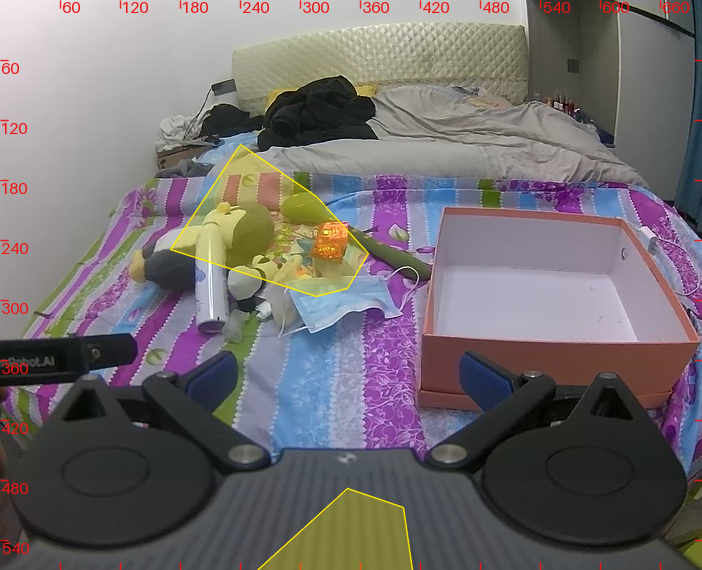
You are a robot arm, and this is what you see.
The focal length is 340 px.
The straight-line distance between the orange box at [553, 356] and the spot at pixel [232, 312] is 19.2 inches.
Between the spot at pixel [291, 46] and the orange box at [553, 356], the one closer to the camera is the orange box at [553, 356].
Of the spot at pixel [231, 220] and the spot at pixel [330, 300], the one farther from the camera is the spot at pixel [231, 220].
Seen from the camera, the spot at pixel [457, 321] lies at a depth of 20.1 inches.
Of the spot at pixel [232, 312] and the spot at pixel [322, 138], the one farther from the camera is the spot at pixel [322, 138].
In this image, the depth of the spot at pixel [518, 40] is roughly 60.3 inches.
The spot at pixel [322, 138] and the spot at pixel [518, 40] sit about 60.6 inches from each other.
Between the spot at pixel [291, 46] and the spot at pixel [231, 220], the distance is 65.8 inches.
